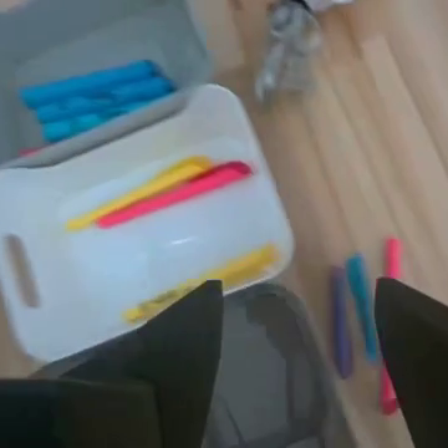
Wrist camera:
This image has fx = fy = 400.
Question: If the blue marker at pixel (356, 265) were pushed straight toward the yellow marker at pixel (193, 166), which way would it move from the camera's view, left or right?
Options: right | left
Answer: left

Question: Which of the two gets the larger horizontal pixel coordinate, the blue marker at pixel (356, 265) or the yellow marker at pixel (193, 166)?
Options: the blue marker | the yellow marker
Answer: the blue marker

